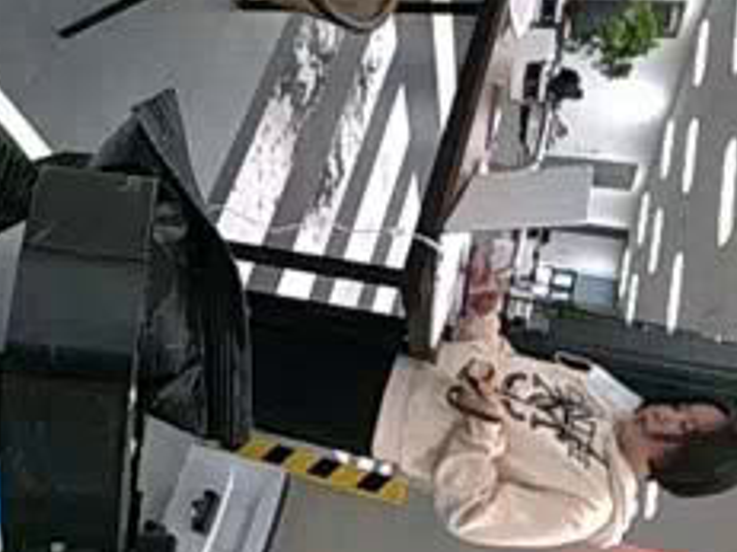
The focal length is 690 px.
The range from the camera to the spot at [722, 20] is 8.73 meters.
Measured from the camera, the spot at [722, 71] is 8.32 meters away.
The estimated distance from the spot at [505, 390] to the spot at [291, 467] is 1.22 meters.
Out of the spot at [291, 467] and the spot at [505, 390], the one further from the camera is the spot at [291, 467].
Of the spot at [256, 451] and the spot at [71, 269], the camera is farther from the spot at [256, 451].
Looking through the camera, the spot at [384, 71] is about 4.25 meters away.
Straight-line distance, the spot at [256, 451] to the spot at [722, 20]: 8.45 meters.
